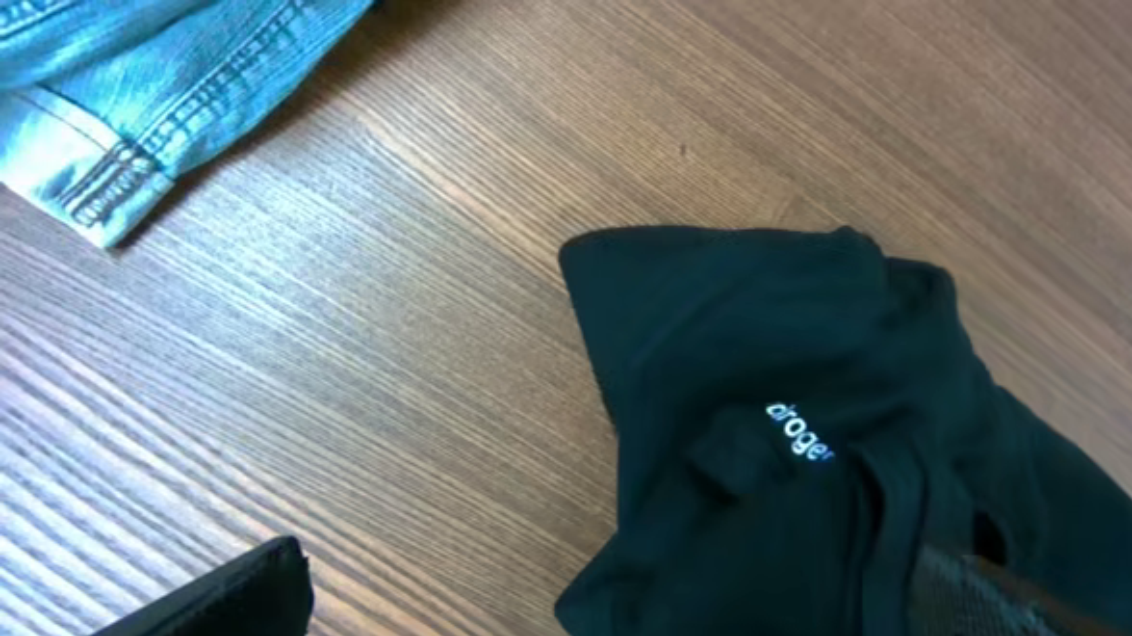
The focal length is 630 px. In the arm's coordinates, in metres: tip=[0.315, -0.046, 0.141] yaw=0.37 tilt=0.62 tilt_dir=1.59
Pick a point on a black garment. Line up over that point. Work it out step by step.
Black garment: at (738, 594)
Going straight down, the gripper lands at: (518, 481)
Offset right in the image ≈ 0.076 m
Offset up in the image ≈ -0.037 m
Image right, in the arm's axes = (cos(yaw), sin(yaw)) = (cos(0.37), sin(0.37)) = (0.932, 0.362)
Image up, in the arm's axes = (-sin(yaw), cos(yaw)) = (-0.362, 0.932)
Move = offset right · image right + offset up · image up = 0.076 · (0.932, 0.362) + (-0.037) · (-0.362, 0.932) = (0.084, -0.007) m
New position = tip + move = (0.315, -0.046) + (0.084, -0.007) = (0.399, -0.053) m
Length of the move = √(0.084² + (-0.007)²) = 0.084 m
Lined up before the move (within 0.02 m)? 0.084 ≥ 0.02, so no
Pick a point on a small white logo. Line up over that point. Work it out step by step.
Small white logo: at (805, 446)
Going straight down, the gripper lands at: (518, 481)
Offset right in the image ≈ 0.099 m
Offset up in the image ≈ 0.016 m
Image right, in the arm's axes = (cos(yaw), sin(yaw)) = (cos(0.37), sin(0.37)) = (0.932, 0.362)
Image up, in the arm's axes = (-sin(yaw), cos(yaw)) = (-0.362, 0.932)
Move = offset right · image right + offset up · image up = 0.099 · (0.932, 0.362) + 0.016 · (-0.362, 0.932) = (0.086, 0.051) m
New position = tip + move = (0.315, -0.046) + (0.086, 0.051) = (0.401, 0.005) m
Length of the move = √(0.086² + 0.051²) = 0.100 m
Lined up before the move (within 0.02 m)? 0.100 ≥ 0.02, so no
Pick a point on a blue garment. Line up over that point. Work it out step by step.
Blue garment: at (139, 78)
Going straight down, the gripper lands at: (518, 481)
Offset right in the image ≈ -0.133 m
Offset up in the image ≈ 0.135 m
Image right, in the arm's axes = (cos(yaw), sin(yaw)) = (cos(0.37), sin(0.37)) = (0.932, 0.362)
Image up, in the arm's axes = (-sin(yaw), cos(yaw)) = (-0.362, 0.932)
Move = offset right · image right + offset up · image up = -0.133 · (0.932, 0.362) + 0.135 · (-0.362, 0.932) = (-0.173, 0.078) m
New position = tip + move = (0.315, -0.046) + (-0.173, 0.078) = (0.142, 0.032) m
Length of the move = √((-0.173)² + 0.078²) = 0.190 m
Lined up before the move (within 0.02 m)? 0.190 ≥ 0.02, so no
